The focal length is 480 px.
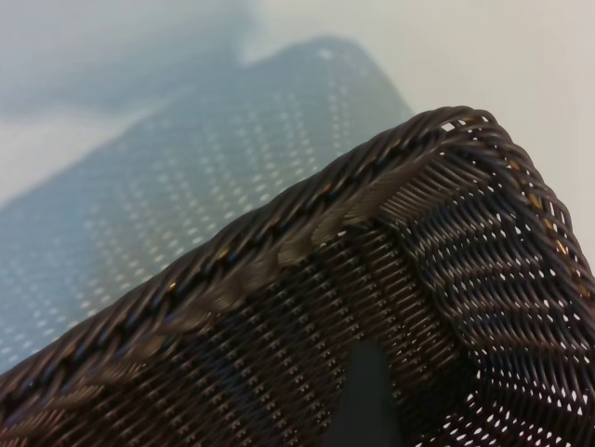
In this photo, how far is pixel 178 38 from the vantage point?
231 millimetres

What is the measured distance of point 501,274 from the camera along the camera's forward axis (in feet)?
0.739

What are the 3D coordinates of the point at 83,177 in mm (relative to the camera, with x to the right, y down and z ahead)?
(-100, -15, 219)

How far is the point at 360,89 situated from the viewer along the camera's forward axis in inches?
10.06

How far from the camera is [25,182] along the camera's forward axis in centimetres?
21.2

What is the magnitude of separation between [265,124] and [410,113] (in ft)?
0.267

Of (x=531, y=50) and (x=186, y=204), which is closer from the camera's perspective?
(x=186, y=204)

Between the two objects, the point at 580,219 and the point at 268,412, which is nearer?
the point at 268,412

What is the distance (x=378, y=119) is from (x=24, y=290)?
188 mm

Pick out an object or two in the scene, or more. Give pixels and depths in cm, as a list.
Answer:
- basket (372,280): 25.2 cm

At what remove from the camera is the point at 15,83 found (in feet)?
0.696

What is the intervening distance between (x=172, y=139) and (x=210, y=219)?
42mm

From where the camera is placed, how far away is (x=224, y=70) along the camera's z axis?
237 millimetres

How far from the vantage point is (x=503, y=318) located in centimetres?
23.5

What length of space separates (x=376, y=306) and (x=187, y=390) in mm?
102

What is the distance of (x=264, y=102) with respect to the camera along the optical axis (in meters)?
0.242

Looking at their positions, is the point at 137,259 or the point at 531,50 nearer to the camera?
the point at 137,259

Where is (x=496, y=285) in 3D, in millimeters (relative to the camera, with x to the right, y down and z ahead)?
(92, 35, 230)
